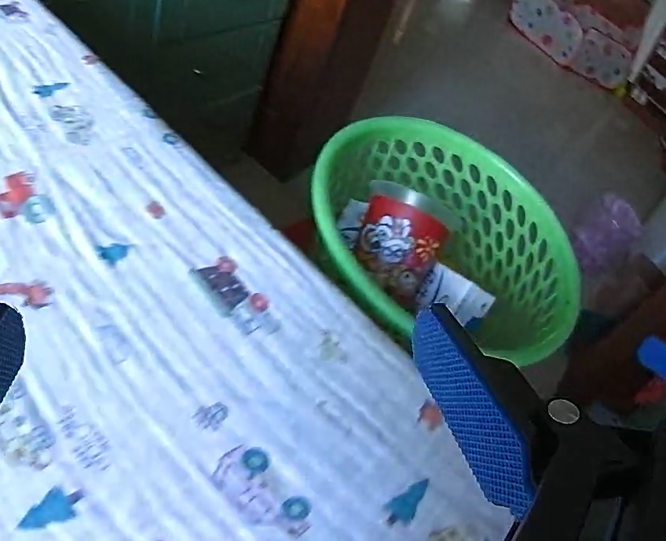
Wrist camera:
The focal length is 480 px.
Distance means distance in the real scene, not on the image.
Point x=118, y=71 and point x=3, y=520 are 85cm apart.
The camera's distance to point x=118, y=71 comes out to 80cm.
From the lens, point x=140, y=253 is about 26cm away.
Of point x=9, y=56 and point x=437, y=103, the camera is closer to point x=9, y=56.
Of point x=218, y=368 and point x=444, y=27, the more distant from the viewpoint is point x=444, y=27.
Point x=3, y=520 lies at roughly 16cm from the camera.
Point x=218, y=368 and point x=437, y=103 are 212cm apart.
